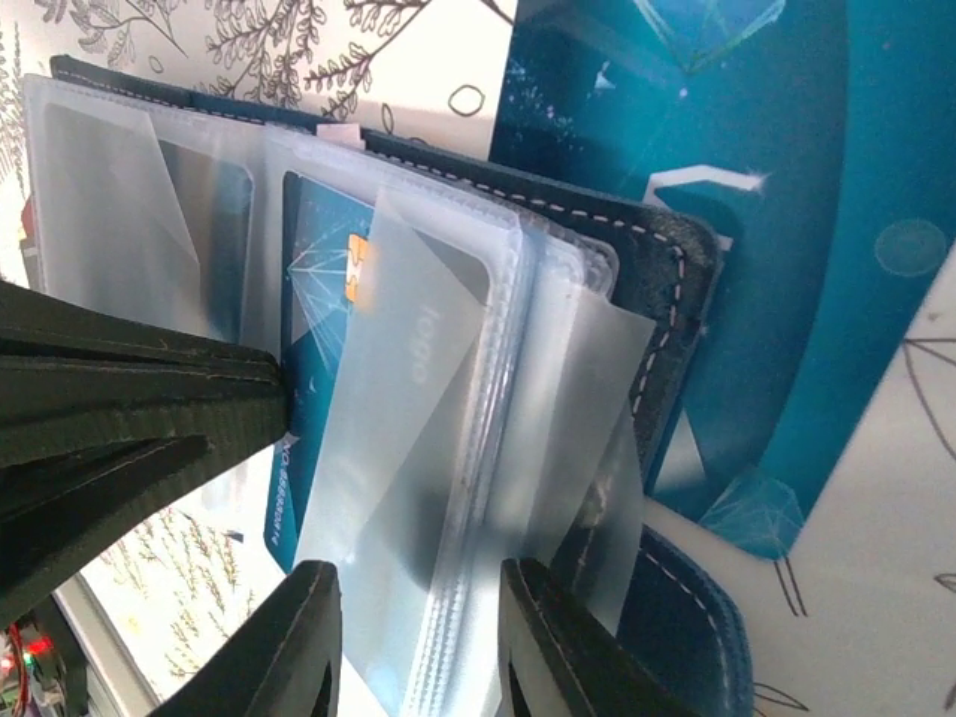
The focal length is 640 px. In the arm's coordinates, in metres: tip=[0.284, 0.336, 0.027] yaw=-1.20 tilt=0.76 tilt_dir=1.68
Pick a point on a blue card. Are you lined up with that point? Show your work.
Blue card: pixel (326, 217)
Spot straight below the gripper: (435, 587)
Error right in the picture ≈ -0.027 m
Error up in the picture ≈ 0.054 m
Picture right, in the arm's axes = (cos(yaw), sin(yaw)) = (cos(-1.20), sin(-1.20)) = (0.362, -0.932)
Picture up, in the arm's axes = (-sin(yaw), cos(yaw)) = (0.932, 0.362)
Move = error right × picture right + error up × picture up = -0.027 × (0.362, -0.932) + 0.054 × (0.932, 0.362) = (0.041, 0.045) m
Goal = tip + move = (0.284, 0.336) + (0.041, 0.045) = (0.325, 0.381) m
Distance to move = √(0.041² + 0.045²) = 0.061 m
Lined up (within 0.02 m)? 0.061 ≥ 0.02, so no
